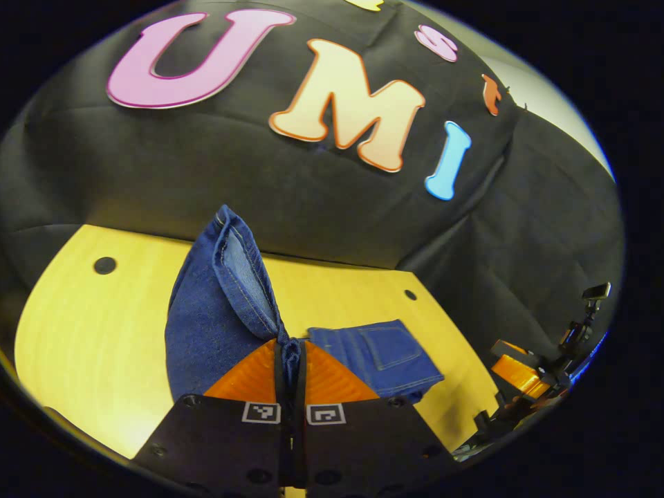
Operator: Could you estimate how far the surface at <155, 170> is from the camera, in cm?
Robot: The surface at <155, 170> sits about 28.8 centimeters away.
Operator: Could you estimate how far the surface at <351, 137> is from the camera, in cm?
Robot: The surface at <351, 137> sits about 39.8 centimeters away.
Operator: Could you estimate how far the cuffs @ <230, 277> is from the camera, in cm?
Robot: The cuffs @ <230, 277> sits about 13.1 centimeters away.
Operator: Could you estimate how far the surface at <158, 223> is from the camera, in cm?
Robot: The surface at <158, 223> sits about 36.7 centimeters away.
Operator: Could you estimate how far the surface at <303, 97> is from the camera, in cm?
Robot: The surface at <303, 97> sits about 30.8 centimeters away.
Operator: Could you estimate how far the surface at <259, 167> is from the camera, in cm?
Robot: The surface at <259, 167> sits about 37.4 centimeters away.
